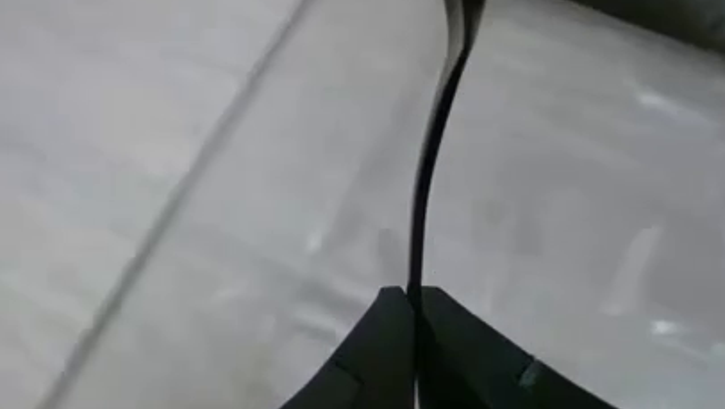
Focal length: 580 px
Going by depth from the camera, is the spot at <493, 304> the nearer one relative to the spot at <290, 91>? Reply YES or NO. YES.
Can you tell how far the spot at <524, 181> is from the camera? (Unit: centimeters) Roughly 17.7 cm.
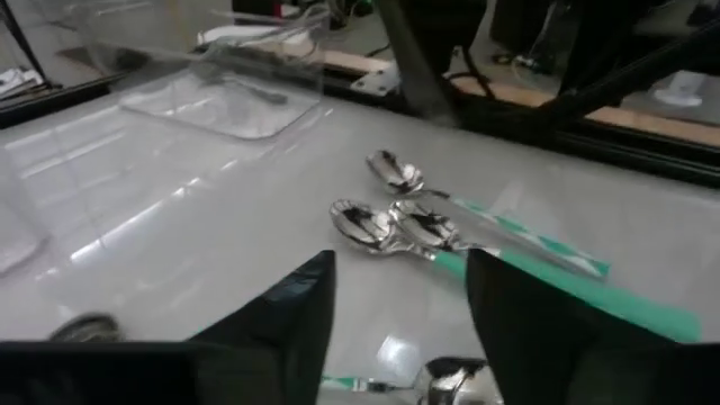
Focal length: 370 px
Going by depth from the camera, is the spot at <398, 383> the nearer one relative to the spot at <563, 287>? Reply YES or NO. YES.
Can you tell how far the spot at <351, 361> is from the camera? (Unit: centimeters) Roughly 19.6 cm.
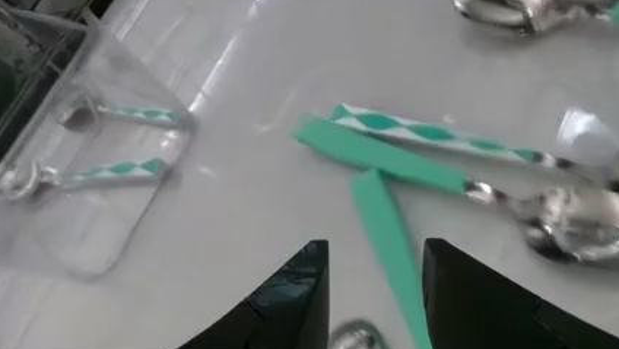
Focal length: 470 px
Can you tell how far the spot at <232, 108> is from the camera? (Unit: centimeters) Roughly 35.2 cm.
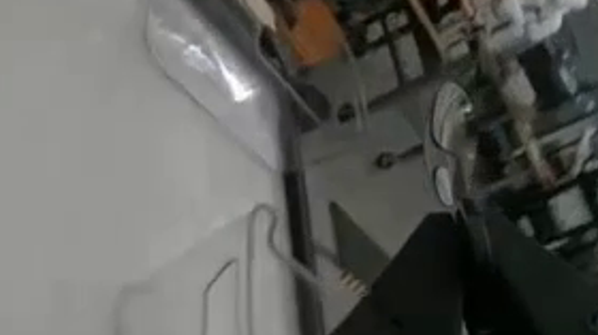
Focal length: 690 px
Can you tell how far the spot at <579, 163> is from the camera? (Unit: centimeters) Roughly 453.6 cm.
